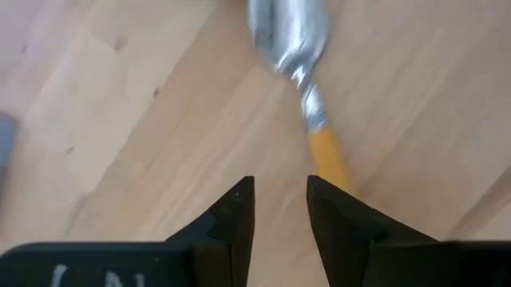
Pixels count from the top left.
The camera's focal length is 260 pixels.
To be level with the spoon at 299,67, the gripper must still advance 0.066 m.
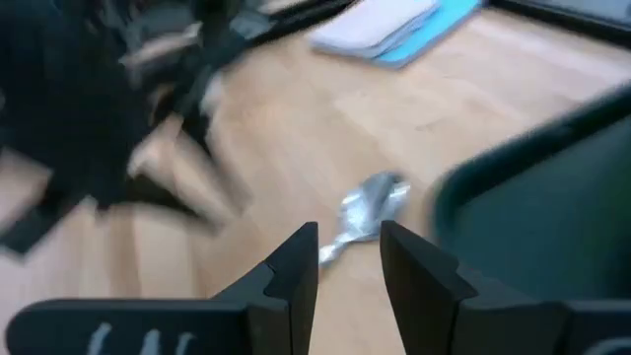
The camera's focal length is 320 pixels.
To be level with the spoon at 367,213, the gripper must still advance 0.140 m.
